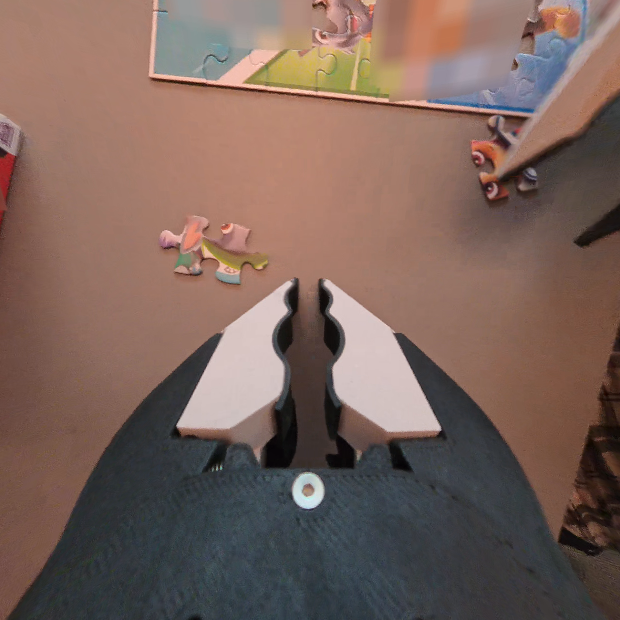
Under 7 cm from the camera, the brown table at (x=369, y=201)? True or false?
False.

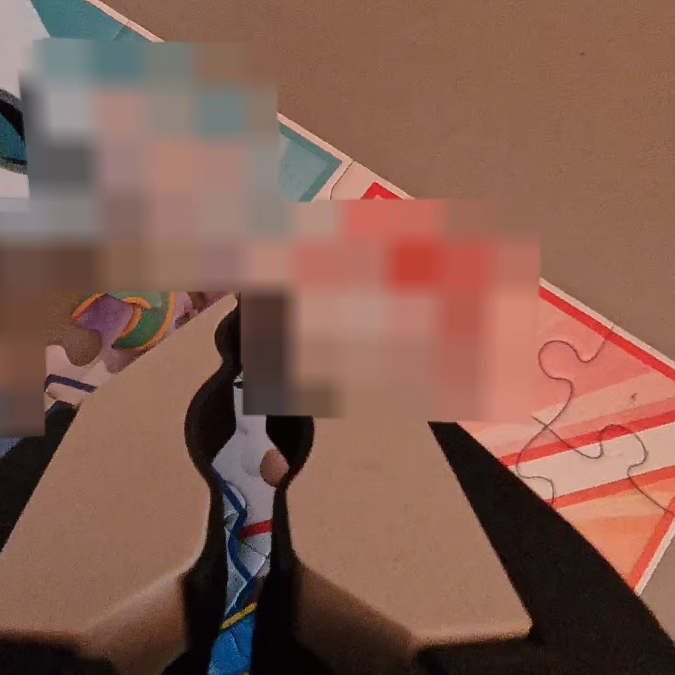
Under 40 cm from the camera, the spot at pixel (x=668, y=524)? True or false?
True.

